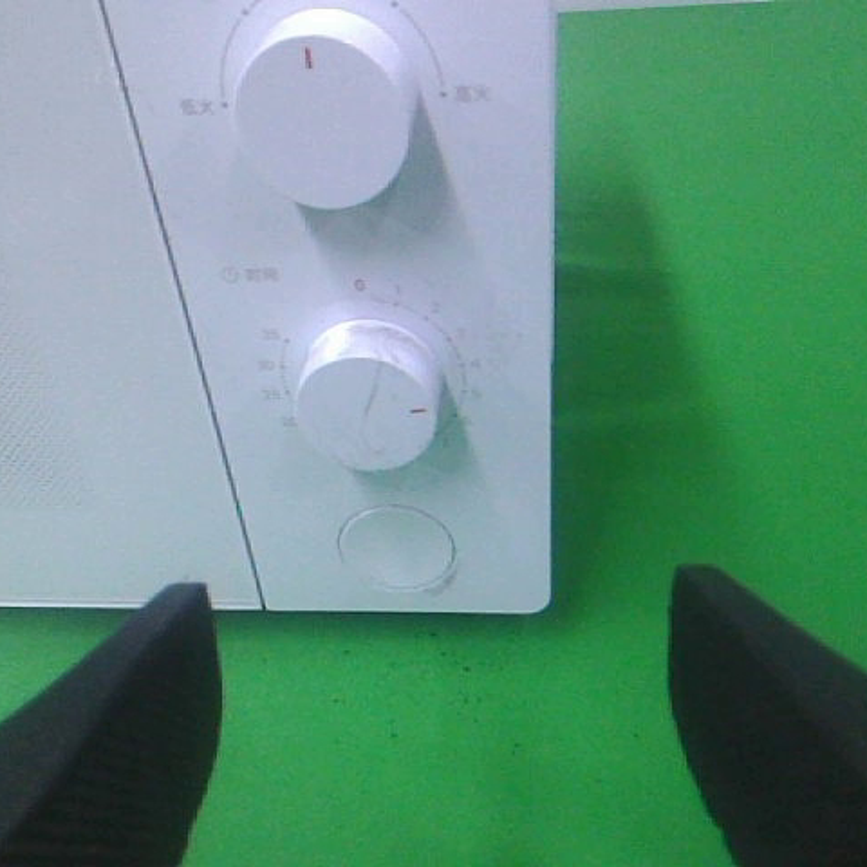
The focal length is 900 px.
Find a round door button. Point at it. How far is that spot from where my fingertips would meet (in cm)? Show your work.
Where the fingertips would meet: pixel (431, 633), depth ~ 12.0 cm
Round door button: pixel (396, 548), depth ~ 27.4 cm
Ahead = object depth - fingertip depth = 27.4 - 12.0 = 15.4 cm
Right of the fingertips ~ -1.0 cm
Down from the fingertips ~ 1.4 cm
Distance = sqrt(ahead**2 + right**2 + down**2) = sqrt(15.4**2 + (-1.0)**2 + 1.4**2) = 15.5 cm
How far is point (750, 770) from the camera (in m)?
0.093
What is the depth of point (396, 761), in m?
0.269
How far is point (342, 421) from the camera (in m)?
0.227
